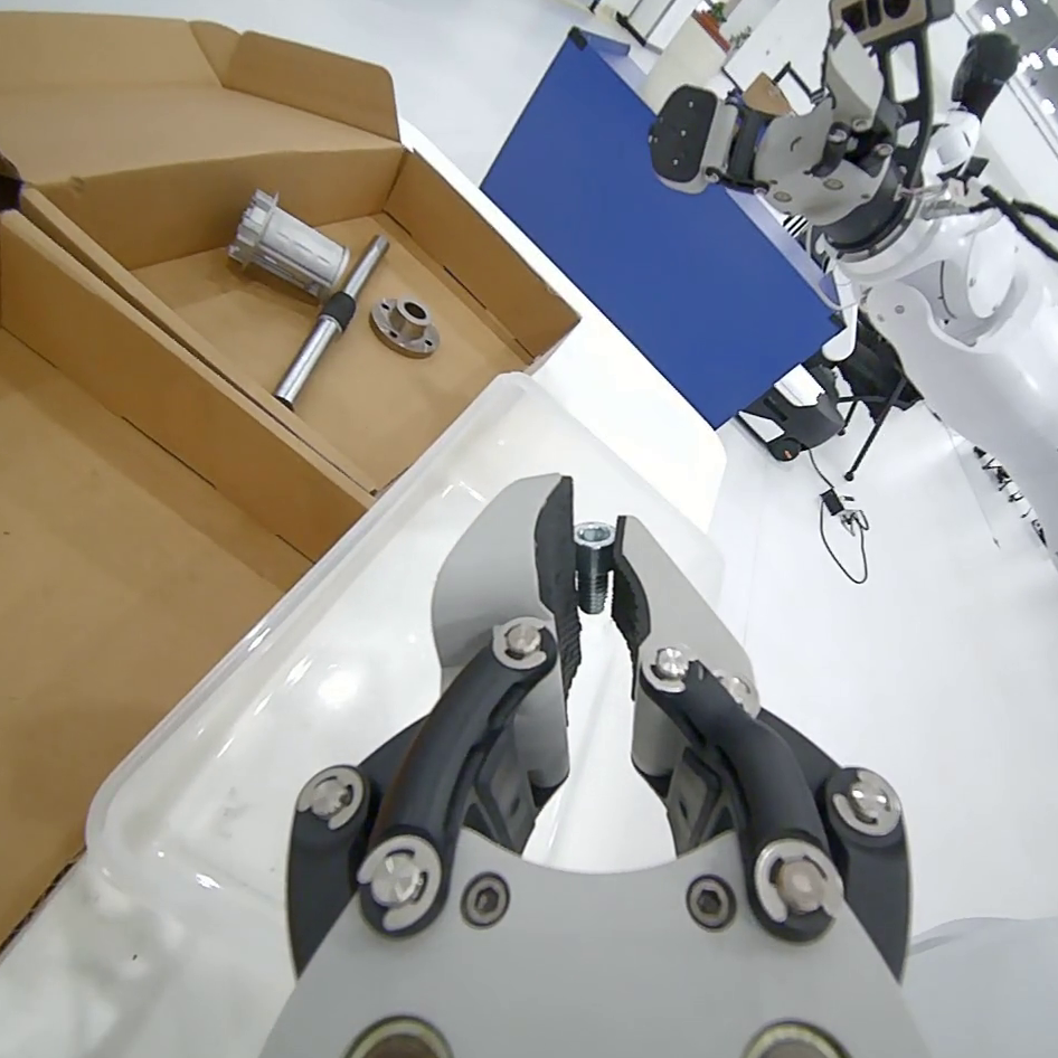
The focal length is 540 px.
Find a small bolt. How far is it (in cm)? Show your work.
Pixel: (595, 578)
Endpoints: (594, 521), (594, 614)
Span in pixels = 614 − 521 = 93 px
Physical span ≈ 2.2 cm
Depth = focal length × physical span ÷ span in pixels = 540 × 2.2 ÷ 93 = 12.8 cm
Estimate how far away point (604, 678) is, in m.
0.385
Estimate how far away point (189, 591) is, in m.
0.242
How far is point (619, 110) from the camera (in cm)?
77.9
